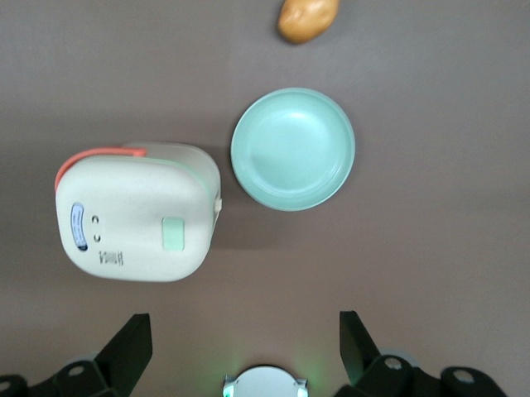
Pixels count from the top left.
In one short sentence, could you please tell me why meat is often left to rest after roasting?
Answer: Resting helps the meat keep more of its juices when it is cut.
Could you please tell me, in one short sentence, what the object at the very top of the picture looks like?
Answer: It looks like a potato.
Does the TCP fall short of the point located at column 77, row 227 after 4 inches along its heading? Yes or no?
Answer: yes
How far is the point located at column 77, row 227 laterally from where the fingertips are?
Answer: left by 8.8 inches
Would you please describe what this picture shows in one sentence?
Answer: A view from above shows a white appliance-like object with a reddish handle, a light turquoise dish and a smooth yellowish-brown item on a grey-brown surface, with dark gripper parts along the bottom edge.
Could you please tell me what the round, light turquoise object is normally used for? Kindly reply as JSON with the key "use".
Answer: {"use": "holding or serving food"}
